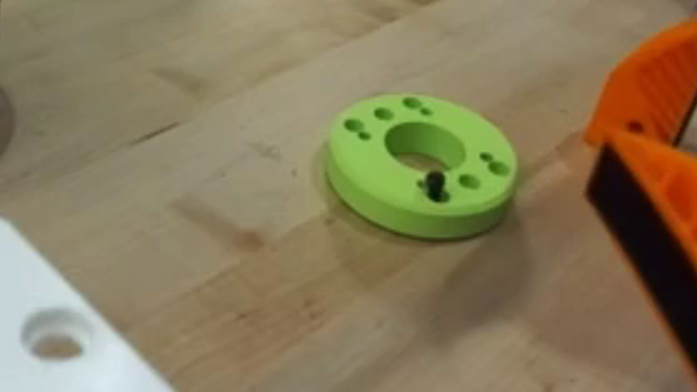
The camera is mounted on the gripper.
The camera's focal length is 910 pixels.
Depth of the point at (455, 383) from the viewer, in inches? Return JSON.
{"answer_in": 14.5}
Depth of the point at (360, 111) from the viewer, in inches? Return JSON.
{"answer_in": 17.8}
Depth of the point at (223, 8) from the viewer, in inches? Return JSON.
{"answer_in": 21.3}
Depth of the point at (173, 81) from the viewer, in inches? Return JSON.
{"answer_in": 18.8}
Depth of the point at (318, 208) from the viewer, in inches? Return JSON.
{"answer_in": 16.7}
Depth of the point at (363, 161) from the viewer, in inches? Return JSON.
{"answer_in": 16.8}
